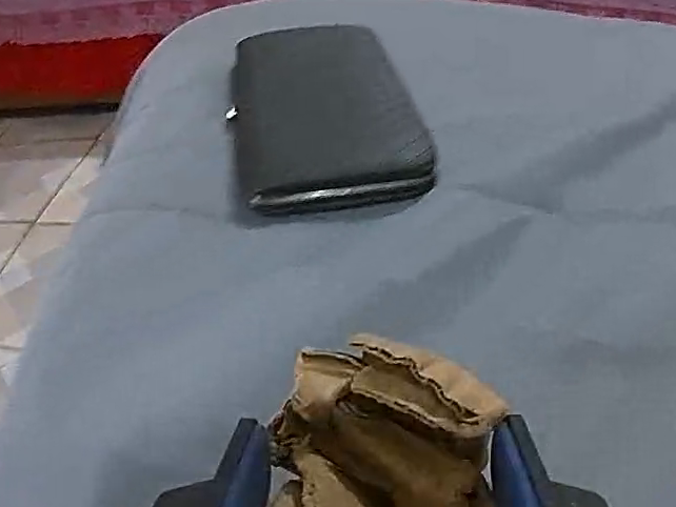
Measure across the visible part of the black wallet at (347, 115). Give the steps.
Actual size ~ 8.4 cm
Edge pixels: (231, 131), (416, 106)
Size in pixels = sqrt((416 - 231)**2 + (131 - 106)**2) = 187 px
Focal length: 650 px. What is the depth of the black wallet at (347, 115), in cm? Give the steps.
Distance from the camera = focal length * actual size / size in pixels = 650 * 8.4 / 187 = 29.2 cm
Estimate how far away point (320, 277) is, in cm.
21.7
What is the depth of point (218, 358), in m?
0.192
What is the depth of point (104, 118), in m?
1.371
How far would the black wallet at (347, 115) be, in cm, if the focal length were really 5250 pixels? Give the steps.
Distance from the camera = focal length * actual size / size in pixels = 5250 * 8.4 / 187 = 235.8 cm
